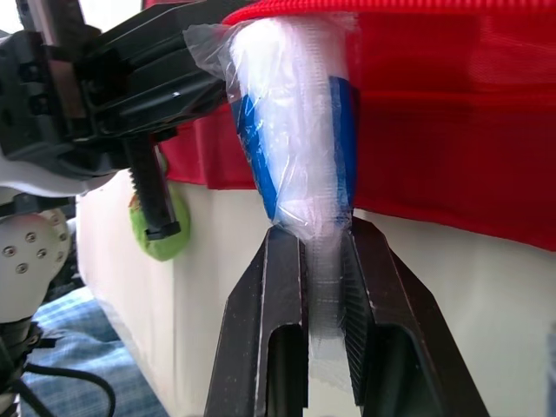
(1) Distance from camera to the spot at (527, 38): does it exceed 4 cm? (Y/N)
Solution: Y
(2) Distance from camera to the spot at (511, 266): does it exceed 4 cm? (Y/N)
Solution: Y
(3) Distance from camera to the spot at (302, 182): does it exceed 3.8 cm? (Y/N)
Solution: Y
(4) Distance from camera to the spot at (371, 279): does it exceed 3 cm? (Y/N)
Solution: Y
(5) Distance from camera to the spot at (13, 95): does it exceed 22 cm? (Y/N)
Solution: N
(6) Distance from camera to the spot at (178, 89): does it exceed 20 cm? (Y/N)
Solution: N
